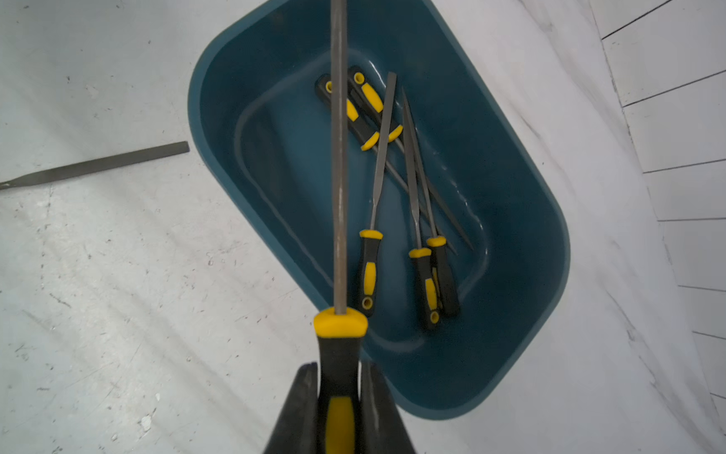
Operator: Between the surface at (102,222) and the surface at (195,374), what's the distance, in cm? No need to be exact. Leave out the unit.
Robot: 11
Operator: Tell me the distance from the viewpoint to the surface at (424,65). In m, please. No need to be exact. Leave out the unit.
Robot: 0.20
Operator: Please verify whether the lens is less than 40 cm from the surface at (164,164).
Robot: yes
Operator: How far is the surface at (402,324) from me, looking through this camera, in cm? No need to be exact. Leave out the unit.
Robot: 23
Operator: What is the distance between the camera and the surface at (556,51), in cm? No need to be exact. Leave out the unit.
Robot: 32
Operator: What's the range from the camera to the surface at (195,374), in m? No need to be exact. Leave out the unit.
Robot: 0.18
